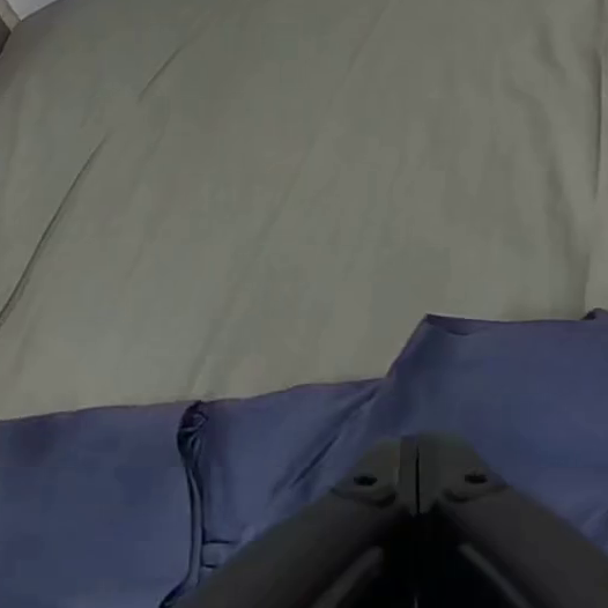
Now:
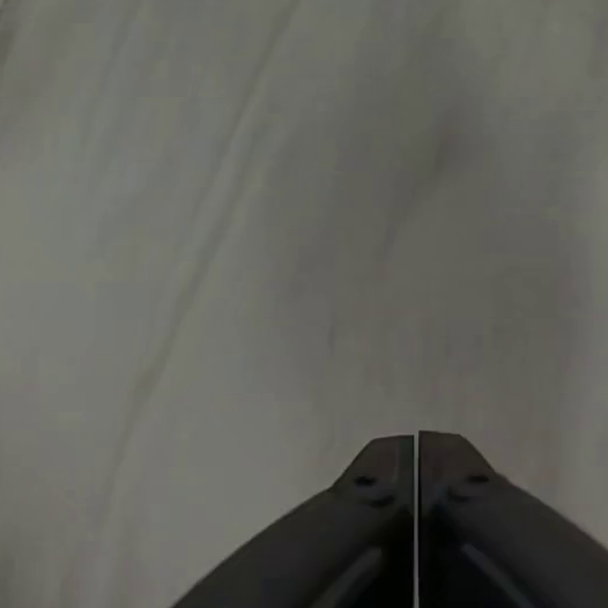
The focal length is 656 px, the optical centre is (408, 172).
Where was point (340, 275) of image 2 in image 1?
[267, 456]
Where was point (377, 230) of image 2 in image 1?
[290, 428]
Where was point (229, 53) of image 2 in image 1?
[198, 315]
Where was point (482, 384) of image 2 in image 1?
hidden
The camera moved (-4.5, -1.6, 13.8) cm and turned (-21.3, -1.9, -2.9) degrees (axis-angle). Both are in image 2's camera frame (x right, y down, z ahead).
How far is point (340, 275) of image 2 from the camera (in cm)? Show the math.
Match in image 1: (267, 456)
Lens distortion: too large to triangulate
Depth ≈ 22.3 cm
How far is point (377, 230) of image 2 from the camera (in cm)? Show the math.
Match in image 1: (290, 428)
Lens distortion: too large to triangulate
Depth ≈ 22.6 cm
